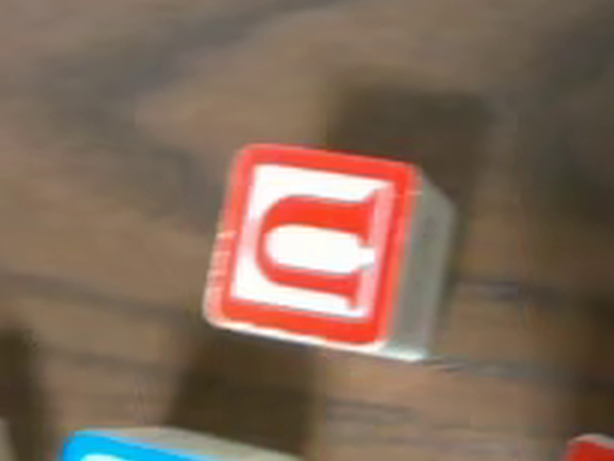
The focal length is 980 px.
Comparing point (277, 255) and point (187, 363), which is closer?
point (277, 255)

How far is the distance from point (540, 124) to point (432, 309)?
40 millimetres

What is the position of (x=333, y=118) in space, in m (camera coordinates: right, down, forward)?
(0.006, -0.022, 0.194)

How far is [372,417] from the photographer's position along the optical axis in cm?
17.9

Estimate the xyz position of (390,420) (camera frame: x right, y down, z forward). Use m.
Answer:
(0.016, 0.035, 0.178)

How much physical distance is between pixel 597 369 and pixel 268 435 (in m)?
0.063

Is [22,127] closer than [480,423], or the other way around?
[480,423]

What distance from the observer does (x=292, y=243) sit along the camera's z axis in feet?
0.522

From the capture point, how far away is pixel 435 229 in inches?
6.71

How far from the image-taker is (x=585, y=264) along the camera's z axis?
0.561ft

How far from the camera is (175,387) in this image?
194 millimetres

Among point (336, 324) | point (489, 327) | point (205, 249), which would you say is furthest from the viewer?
point (205, 249)

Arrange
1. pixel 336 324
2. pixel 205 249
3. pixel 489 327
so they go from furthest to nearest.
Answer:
pixel 205 249, pixel 489 327, pixel 336 324

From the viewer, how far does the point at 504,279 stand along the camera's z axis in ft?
0.577

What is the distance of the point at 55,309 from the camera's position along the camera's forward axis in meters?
0.207

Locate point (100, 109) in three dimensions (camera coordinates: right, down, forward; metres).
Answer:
(-0.040, -0.024, 0.212)

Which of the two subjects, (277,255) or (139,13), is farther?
(139,13)

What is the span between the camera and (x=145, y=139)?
207 mm

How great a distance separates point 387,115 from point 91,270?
67 millimetres

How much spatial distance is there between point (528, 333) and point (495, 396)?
13 mm

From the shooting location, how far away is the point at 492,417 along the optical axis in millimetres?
172

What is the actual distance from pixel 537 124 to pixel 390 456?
0.067 meters

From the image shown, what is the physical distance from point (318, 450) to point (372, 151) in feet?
0.189
